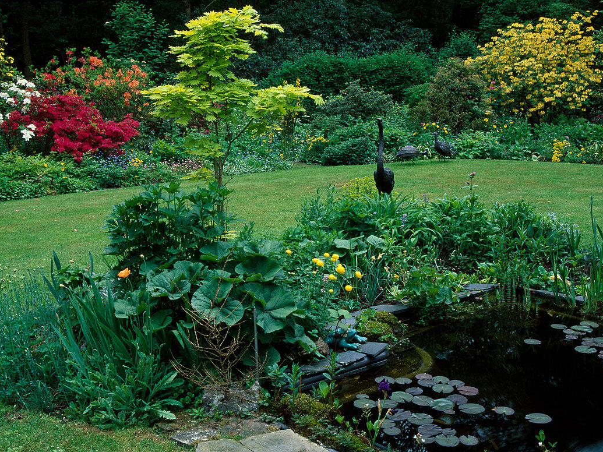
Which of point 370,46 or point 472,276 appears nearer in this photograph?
point 472,276

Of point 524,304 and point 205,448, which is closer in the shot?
point 205,448

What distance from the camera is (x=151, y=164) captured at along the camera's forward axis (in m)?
11.1

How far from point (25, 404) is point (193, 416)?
878 mm

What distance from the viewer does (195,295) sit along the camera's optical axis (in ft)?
8.66

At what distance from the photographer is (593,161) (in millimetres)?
10948

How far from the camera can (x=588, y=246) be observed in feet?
16.4

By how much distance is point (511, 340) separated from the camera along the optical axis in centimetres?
363

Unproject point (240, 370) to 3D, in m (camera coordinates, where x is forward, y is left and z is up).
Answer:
(2.68, 0.33, -0.79)

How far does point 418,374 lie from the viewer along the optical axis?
308 centimetres

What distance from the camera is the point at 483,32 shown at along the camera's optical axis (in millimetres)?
22297

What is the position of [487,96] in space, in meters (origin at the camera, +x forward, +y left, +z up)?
(13.26, -4.96, 3.46)

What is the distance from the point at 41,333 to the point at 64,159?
8639mm

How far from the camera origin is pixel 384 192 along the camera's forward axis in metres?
5.61

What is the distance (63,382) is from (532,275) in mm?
3899

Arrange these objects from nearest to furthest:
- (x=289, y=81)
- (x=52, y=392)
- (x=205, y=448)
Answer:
(x=205, y=448), (x=52, y=392), (x=289, y=81)

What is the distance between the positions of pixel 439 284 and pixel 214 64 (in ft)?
9.30

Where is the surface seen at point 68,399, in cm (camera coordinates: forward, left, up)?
(259, 123, -92)

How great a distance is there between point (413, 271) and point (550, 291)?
135 cm

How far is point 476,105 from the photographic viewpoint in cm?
1235

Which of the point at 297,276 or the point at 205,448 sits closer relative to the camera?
the point at 205,448

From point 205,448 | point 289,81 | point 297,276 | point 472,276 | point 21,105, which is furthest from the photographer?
point 289,81

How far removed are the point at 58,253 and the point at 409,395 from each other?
4.36 meters
